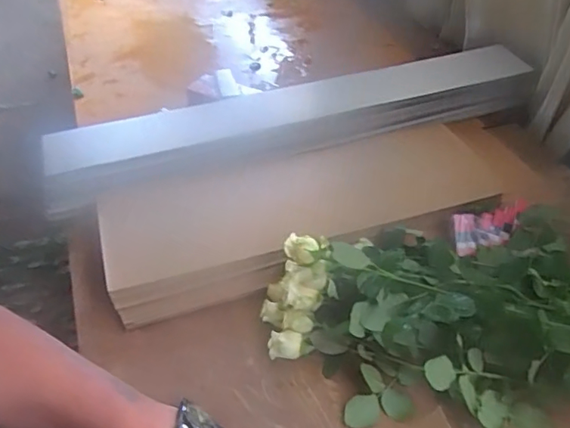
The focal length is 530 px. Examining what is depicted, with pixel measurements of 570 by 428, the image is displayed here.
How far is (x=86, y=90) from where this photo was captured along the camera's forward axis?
111.8 cm

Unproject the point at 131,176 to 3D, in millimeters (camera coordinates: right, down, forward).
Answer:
(-258, -63, 887)

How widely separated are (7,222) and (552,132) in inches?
64.92

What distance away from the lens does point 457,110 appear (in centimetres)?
107.5

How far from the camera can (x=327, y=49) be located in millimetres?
1239

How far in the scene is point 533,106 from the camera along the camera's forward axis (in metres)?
1.079

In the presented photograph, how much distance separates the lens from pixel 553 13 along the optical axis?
3.974 feet

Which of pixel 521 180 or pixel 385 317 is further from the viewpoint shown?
pixel 521 180

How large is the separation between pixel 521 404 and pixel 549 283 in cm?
16.8

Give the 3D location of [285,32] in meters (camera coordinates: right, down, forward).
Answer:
(0.001, -0.463, 1.337)

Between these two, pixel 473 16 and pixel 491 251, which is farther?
pixel 473 16

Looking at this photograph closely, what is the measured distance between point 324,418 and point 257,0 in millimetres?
1125

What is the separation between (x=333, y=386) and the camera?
68.9cm

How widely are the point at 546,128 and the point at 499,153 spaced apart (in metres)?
0.179

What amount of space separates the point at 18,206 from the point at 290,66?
1144 millimetres

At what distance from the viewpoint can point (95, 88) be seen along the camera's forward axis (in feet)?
3.669

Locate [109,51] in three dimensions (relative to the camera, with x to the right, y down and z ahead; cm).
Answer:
(-41.2, -38.0, 123.1)

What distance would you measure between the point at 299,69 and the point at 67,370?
0.941 meters

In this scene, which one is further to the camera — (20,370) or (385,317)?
(385,317)

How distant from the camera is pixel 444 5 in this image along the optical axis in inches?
52.59

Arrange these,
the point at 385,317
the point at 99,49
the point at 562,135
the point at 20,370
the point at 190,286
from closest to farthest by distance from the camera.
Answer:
1. the point at 20,370
2. the point at 385,317
3. the point at 190,286
4. the point at 562,135
5. the point at 99,49

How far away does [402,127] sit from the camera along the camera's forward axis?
1.032 metres

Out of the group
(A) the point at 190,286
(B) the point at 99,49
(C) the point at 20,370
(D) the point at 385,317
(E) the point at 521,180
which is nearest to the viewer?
(C) the point at 20,370
